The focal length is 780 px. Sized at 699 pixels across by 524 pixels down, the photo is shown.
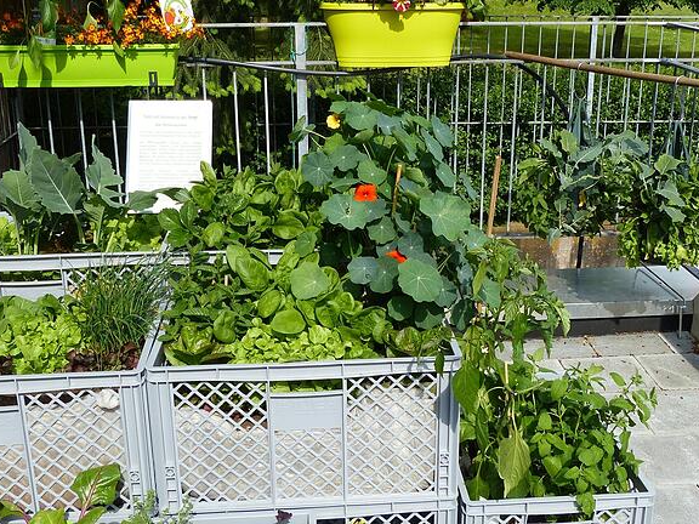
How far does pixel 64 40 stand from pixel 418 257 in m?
1.84

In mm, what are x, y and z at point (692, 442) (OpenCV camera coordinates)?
(1339, 705, 3115)

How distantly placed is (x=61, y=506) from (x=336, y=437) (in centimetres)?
75

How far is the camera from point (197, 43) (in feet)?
16.0

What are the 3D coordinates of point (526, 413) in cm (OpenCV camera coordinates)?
(53, 46, 239)

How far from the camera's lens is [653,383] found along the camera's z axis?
357cm

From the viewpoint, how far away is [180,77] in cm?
482

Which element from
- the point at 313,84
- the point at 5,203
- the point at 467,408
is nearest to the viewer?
the point at 467,408

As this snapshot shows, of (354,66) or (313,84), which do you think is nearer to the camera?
(354,66)

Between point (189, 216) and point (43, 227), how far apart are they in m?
0.65

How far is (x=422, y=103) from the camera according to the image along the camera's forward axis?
6880 mm

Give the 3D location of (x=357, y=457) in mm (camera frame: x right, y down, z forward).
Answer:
(21, 524, 2089)

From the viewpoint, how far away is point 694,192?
3572 millimetres

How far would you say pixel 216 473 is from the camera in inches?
81.5

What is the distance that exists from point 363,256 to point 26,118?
4.80m

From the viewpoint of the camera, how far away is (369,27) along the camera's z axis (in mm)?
3009

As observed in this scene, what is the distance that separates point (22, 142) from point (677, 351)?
313 centimetres

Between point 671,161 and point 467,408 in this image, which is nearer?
point 467,408

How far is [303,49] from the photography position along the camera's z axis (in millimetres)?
3748

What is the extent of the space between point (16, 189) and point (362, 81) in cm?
326

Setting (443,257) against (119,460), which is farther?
(443,257)

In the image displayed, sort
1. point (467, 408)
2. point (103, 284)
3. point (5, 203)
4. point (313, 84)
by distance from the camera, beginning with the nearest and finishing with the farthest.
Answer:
point (467, 408) → point (103, 284) → point (5, 203) → point (313, 84)

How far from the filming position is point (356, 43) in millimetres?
3075
